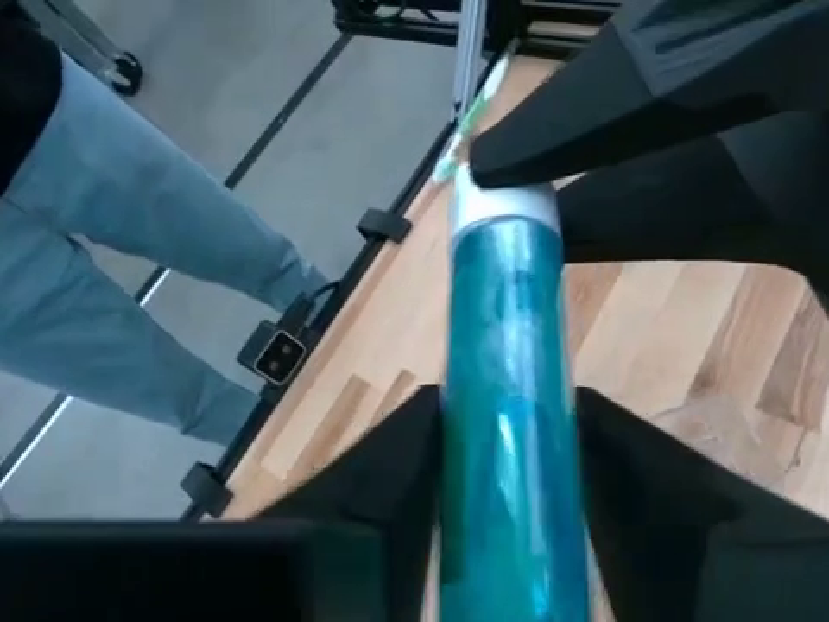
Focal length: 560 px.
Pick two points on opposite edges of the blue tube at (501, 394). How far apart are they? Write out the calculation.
True size: about 1.9 cm
Opposite edges: (444, 394), (572, 394)
Size in pixels = 572 - 444 = 128 px
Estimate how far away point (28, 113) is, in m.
0.639
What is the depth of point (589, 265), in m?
0.480
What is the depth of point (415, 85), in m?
1.952
